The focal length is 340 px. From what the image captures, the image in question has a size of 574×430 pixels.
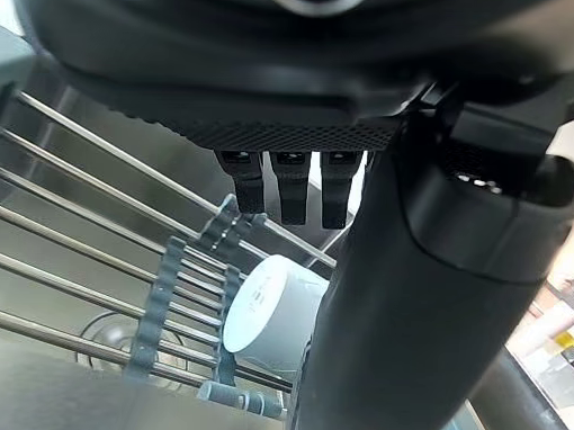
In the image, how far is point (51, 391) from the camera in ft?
0.307

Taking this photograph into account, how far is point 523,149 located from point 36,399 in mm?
120

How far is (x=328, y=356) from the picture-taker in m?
0.067

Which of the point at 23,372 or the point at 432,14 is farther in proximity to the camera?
the point at 23,372

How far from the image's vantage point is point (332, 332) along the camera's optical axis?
0.214ft

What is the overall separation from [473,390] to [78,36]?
0.089 meters

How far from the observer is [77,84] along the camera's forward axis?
0.060m

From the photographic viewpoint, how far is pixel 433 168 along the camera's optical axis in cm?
4.8

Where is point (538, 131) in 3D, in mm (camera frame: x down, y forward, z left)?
(-13, 48, -38)

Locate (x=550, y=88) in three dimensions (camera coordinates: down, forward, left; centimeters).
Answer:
(-2.0, 4.9, -4.1)

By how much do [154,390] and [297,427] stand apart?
0.055 meters

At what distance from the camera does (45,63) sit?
21.7cm

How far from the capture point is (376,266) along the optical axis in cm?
5.6

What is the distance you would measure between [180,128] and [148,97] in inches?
0.66

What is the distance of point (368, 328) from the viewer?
6.1cm

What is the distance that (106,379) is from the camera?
0.342 ft

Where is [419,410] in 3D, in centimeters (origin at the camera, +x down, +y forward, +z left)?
(3.9, 6.6, -2.7)

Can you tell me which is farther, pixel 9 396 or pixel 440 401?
pixel 9 396

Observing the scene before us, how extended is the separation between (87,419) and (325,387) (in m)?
0.067

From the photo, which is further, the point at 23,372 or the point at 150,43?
the point at 23,372
